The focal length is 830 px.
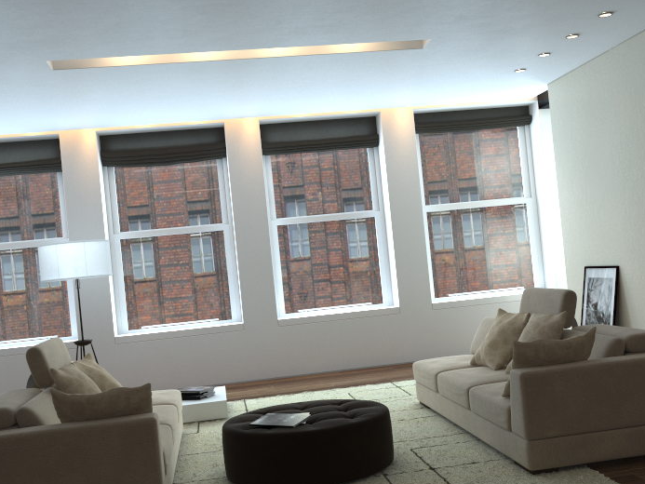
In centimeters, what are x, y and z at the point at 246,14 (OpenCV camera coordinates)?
(-51, -153, 556)

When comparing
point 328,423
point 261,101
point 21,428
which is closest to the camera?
point 21,428

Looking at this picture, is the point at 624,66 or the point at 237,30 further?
the point at 624,66

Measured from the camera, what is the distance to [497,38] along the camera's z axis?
684 centimetres

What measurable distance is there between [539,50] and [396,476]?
14.2 feet

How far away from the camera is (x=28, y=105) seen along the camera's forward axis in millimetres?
7717

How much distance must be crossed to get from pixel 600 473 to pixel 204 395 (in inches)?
152

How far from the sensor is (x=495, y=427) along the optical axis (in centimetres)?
499

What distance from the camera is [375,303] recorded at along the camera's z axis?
1004 centimetres

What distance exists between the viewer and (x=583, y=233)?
8.50m

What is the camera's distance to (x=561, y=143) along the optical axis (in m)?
8.82

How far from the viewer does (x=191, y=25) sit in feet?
18.7

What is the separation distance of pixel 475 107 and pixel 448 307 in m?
2.48

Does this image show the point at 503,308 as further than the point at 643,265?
Yes

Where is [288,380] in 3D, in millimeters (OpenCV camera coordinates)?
(-388, 1560, 9300)

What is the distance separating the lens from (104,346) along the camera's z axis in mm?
9277

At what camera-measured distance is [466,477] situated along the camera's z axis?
4591mm

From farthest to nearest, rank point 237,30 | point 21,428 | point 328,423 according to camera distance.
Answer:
point 237,30, point 328,423, point 21,428

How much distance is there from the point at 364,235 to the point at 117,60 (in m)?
4.27

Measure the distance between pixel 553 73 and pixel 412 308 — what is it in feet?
10.2

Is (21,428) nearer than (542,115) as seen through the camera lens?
Yes

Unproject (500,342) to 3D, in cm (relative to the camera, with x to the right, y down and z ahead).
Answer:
(131, 74, 604)

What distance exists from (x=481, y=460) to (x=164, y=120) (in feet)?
18.4
